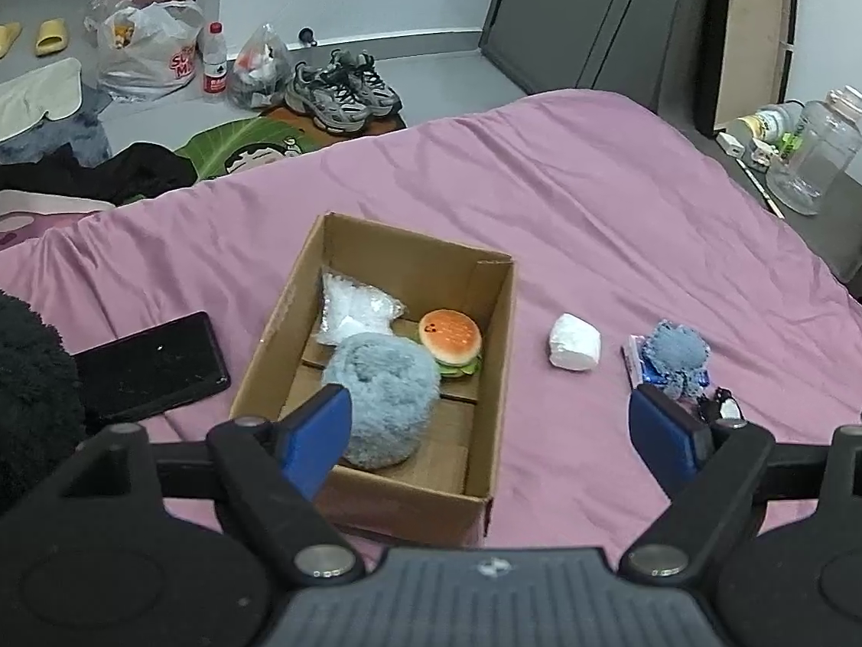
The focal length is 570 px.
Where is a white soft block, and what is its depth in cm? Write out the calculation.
Position in the image: (574, 342)
Edge pixels: (548, 338), (601, 350)
Span in the image = sqrt((601 - 548)**2 + (350 - 338)**2) = 54 px
Actual span ~ 4.7 cm
Distance = focal length * actual span / span in the image = 570 * 4.7 / 54 = 49.6 cm
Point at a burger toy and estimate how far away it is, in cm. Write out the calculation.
Position in the image: (451, 339)
Edge pixels: (432, 310), (474, 373)
Span in the image = sqrt((474 - 432)**2 + (373 - 310)**2) = 76 px
Actual span ~ 6.0 cm
Distance = focal length * actual span / span in the image = 570 * 6.0 / 76 = 45.0 cm
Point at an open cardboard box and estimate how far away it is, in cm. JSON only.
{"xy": [486, 299], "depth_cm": 45.5}
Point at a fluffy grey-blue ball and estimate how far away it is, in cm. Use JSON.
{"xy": [383, 394], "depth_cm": 34.9}
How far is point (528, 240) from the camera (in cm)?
58.3
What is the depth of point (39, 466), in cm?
22.9
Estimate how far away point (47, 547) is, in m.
0.05
